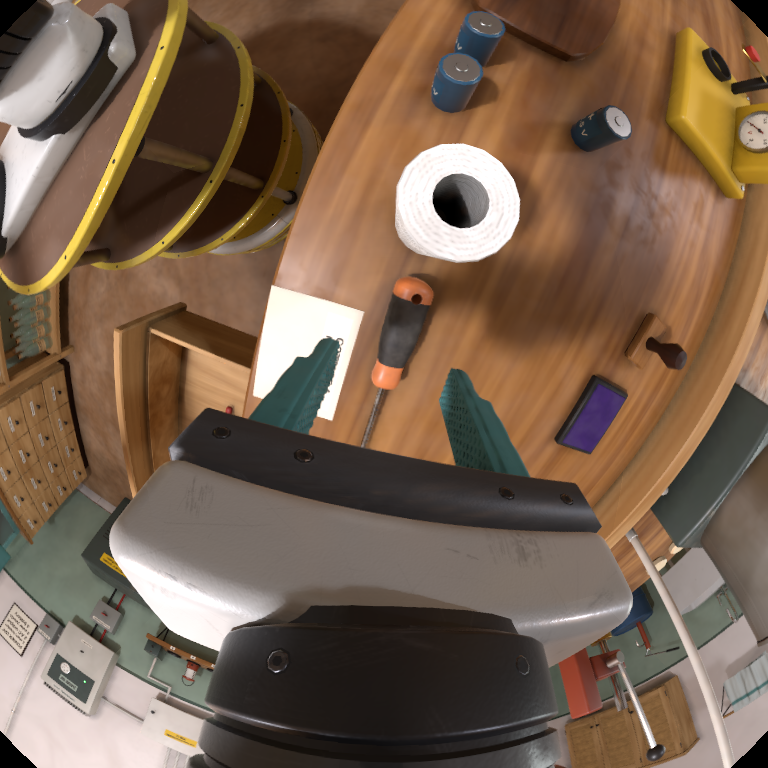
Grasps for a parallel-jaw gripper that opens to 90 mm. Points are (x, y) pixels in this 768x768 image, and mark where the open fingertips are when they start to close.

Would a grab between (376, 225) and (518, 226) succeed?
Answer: Yes

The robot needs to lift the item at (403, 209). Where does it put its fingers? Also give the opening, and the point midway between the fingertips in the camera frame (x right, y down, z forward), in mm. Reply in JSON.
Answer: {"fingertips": [[403, 153], [492, 266]], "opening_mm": 83, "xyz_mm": [37, -98, 153]}

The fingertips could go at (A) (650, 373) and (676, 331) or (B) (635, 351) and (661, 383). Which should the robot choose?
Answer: A

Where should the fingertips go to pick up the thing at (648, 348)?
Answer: [[647, 367], [675, 334]]

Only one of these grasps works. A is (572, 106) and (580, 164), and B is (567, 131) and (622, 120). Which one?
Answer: B

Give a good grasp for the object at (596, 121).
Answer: [[582, 104], [614, 155]]

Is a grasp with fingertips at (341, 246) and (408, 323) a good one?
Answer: No

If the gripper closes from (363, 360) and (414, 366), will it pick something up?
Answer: Yes

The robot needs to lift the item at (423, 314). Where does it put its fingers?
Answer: [[369, 323], [428, 340]]

